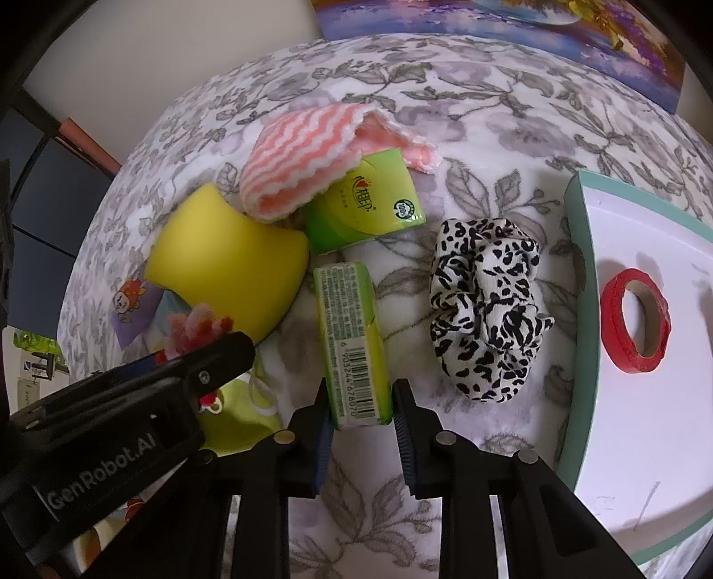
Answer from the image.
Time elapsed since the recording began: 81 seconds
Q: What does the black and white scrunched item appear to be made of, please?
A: Soft, gathered fabric
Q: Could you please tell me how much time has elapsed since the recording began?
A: 81 seconds have elapsed since the recording began.
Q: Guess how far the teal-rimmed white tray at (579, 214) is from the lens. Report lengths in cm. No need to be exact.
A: 10 centimeters
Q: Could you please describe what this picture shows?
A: A black robotic gripper holds a small green package above a floral-patterned surface scattered with assorted items, beside a white tray with a teal rim.
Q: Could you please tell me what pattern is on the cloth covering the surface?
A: The cloth has a pattern of grey flowers and leaves on a pale background.
